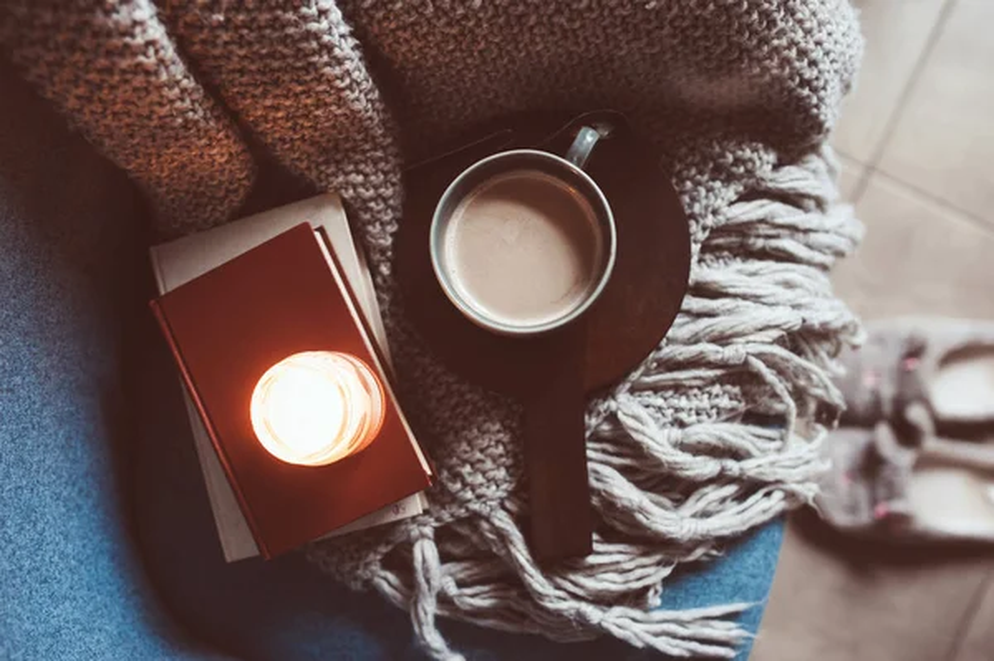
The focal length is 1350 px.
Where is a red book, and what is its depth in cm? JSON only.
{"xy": [252, 343], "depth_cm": 75.7}
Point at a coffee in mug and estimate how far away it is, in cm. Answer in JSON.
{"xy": [524, 239], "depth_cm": 76.5}
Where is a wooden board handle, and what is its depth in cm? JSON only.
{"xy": [559, 451], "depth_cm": 77.8}
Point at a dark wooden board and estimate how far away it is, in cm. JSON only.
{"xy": [575, 345], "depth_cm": 77.2}
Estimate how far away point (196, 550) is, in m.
0.819
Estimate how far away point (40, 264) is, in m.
0.737
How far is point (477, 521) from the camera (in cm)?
79.3
